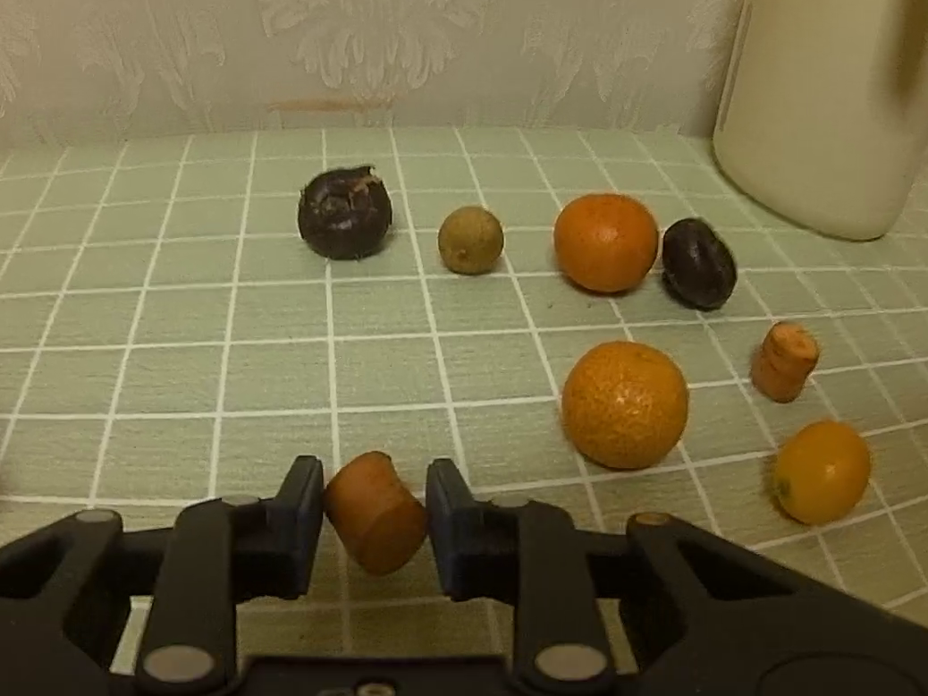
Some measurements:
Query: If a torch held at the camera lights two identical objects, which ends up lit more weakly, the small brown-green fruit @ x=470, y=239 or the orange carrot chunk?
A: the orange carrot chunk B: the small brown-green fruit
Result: B: the small brown-green fruit
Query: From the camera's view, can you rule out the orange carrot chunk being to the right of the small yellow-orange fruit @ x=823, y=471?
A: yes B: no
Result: A: yes
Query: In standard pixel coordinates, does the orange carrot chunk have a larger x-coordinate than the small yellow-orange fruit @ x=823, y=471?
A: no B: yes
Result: A: no
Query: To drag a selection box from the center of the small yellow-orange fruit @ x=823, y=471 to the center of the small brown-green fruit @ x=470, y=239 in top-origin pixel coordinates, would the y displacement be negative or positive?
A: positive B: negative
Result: B: negative
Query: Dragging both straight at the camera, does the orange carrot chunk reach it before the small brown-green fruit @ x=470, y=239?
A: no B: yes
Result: B: yes
